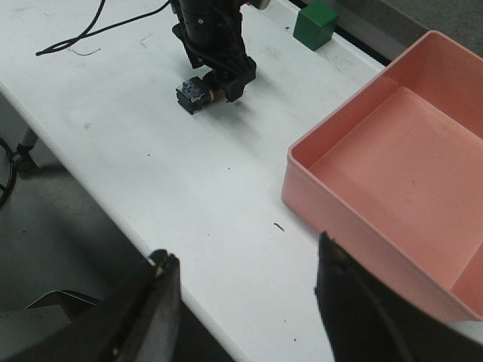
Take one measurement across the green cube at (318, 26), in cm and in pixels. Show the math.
Real span: about 6.9 cm
Edge pixels: (298, 13), (332, 35)
Span in pixels = sqrt((332 - 298)^2 + (35 - 13)^2) = 40 px
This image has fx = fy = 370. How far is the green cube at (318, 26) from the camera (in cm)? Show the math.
Distance from the camera = focal length * real span / span in pixels = 370 * 6.9 / 40 = 63.8 cm
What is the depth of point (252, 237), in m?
0.445
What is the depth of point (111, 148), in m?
0.487
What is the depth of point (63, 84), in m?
0.532
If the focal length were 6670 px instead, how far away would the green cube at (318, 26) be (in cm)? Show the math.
Distance from the camera = focal length * real span / span in pixels = 6670 * 6.9 / 40 = 1150.6 cm
